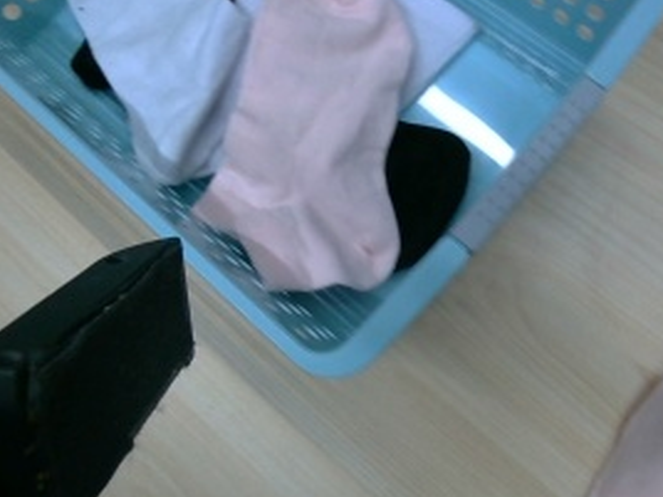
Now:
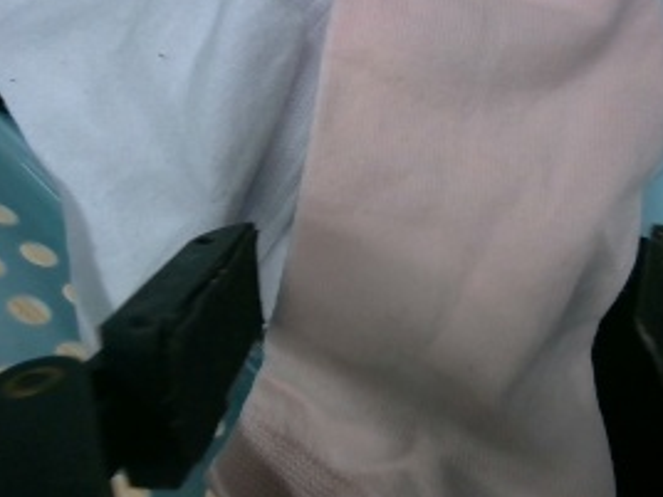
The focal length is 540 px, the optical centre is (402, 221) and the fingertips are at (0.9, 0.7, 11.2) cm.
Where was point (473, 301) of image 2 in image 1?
[316, 127]
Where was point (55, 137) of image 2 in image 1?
[130, 84]
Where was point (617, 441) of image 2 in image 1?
[398, 211]
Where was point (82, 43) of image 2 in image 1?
[147, 45]
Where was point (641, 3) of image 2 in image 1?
[393, 19]
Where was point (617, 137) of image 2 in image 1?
[383, 68]
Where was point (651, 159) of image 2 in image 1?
[399, 78]
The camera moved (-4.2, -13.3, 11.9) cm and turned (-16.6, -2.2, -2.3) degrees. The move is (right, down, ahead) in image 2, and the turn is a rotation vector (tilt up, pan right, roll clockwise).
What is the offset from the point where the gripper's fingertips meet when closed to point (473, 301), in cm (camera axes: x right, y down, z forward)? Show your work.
In image 1: (316, 127)
Lens distortion: small
Corrected for the turn = (316, 127) rotated by (16.6, 2.2, 2.3) degrees = (337, -50)
Shift in y = -50 - 301 = -351 px
Pixels from centre = -50 - 221 = -271 px
Depth = (focal length * move down - pixels from centre * move ahead) / shift = (540 * (-13.3) - (-271) * 11.9) / (-351) = (-7182 - (-3224.9)) / (-351) = -3957.1 / (-351) = 11.3 cm
Right of the camera = (x - centre x) * depth / focal length = (473 - 402) * 11.3 / 540 = 1.5 cm
Down from the camera = (y - centre y) * depth / focal length = (301 - 221) * 11.3 / 540 = 1.7 cm
From the fingertips = (right, down, depth) - fingertips = (1.5, 1.7, 11.3) - (0.9, 0.7, 11.2) = (0.6, 1.0, 0.1) cm
Between the fingers? yes
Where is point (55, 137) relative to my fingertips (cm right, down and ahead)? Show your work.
In image 1: (130, 84)
Lens distortion: small
Corrected for the turn = (130, 84) rotated by (16.6, 2.2, 2.3) degrees = (132, -109)
Shift in y = -109 - 137 = -246 px
Pixels from centre = -109 - 221 = -330 px
Depth = (focal length * move down - pixels from centre * move ahead) / shift = (540 * (-13.3) - (-330) * 11.9) / (-246) = (-7182 - (-3927)) / (-246) = -3255 / (-246) = 13.2 cm
Right of the camera = (x - centre x) * depth / focal length = (55 - 402) * 13.2 / 540 = -8.5 cm
Down from the camera = (y - centre y) * depth / focal length = (137 - 221) * 13.2 / 540 = -2.1 cm
From the fingertips = (right, down, depth) - fingertips = (-8.5, -2.1, 13.2) - (0.9, 0.7, 11.2) = (-9.4, -2.8, 2.0) cm
Between the fingers? no
